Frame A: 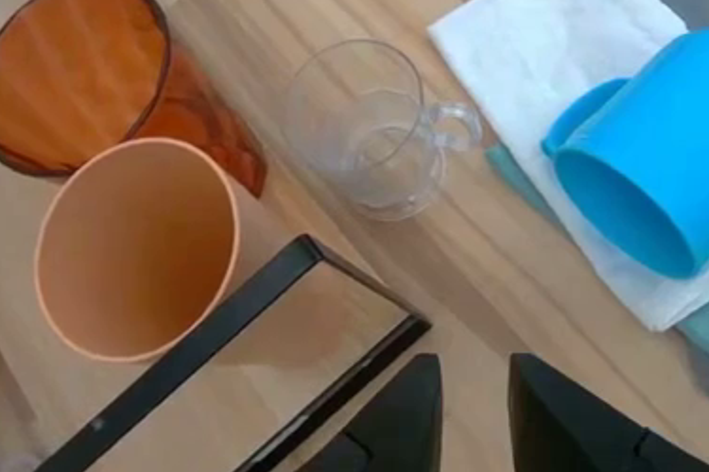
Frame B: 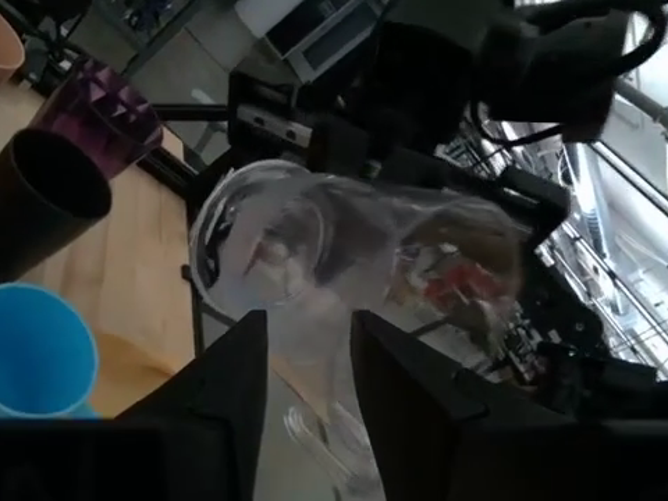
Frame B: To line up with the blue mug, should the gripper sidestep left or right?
Left.
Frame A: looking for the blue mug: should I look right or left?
Right.
